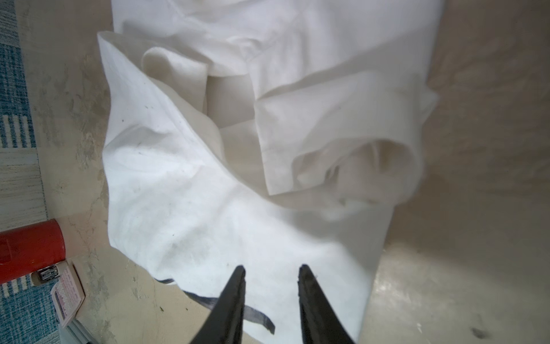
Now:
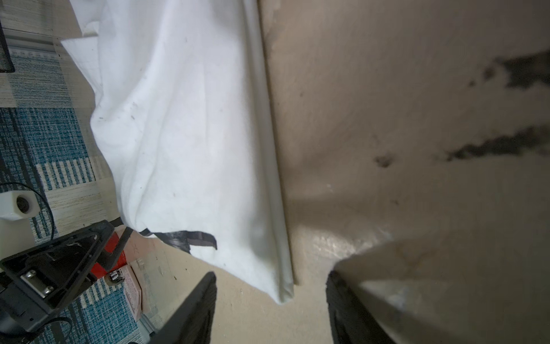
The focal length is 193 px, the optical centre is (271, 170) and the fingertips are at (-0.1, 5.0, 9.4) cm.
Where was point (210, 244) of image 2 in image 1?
[261, 323]
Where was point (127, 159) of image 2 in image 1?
[144, 184]
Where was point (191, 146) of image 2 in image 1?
[271, 233]
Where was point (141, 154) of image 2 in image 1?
[185, 202]
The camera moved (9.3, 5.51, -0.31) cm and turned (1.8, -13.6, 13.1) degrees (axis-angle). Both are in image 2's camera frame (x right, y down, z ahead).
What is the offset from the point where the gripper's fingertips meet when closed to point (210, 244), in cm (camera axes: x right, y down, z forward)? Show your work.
Same point in image 1: (261, 323)
Lens distortion: small
Without the rotation = (261, 323) rotated by (-1.8, 13.6, -13.1) degrees = (346, 332)
Disparity in x = 346 - 210 = 136 px
Pixels from centre = 346 - 271 = 75 px
Depth = (focal length · move right - pixels from centre · move ahead) / disparity = (193 · 9.3 - 75 · (-0.31)) / 136 = (1794.9 - (-23.25)) / 136 = 1818.15 / 136 = 13.4 cm
Right of the camera ≈ -4.2 cm
Down from the camera ≈ 4.8 cm
From the fingertips = (right, down, depth) - fingertips = (-4.2, 4.8, 13.4) - (-0.1, 5.0, 9.4) = (-4.1, -0.2, 4.0) cm
Between the fingers? no
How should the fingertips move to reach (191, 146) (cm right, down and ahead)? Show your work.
Same point in image 1: (271, 233)
Lens distortion: small
Without the rotation = (271, 233) rotated by (-1.8, 13.6, -13.1) degrees = (334, 235)
Disparity in x = 334 - 191 = 143 px
Pixels from centre = 334 - 271 = 63 px
Depth = (focal length · move right - pixels from centre · move ahead) / disparity = (193 · 9.3 - 63 · (-0.31)) / 143 = (1794.9 - (-19.53)) / 143 = 1814.43 / 143 = 12.7 cm
Right of the camera = (x - centre x) · depth / focal length = (191 - 271) · 12.7 / 193 = -5.3 cm
Down from the camera = (y - centre y) · depth / focal length = (146 - 170) · 12.7 / 193 = -1.6 cm
From the fingertips = (right, down, depth) - fingertips = (-5.3, -1.6, 12.7) - (-0.1, 5.0, 9.4) = (-5.2, -6.6, 3.3) cm
Between the fingers? no
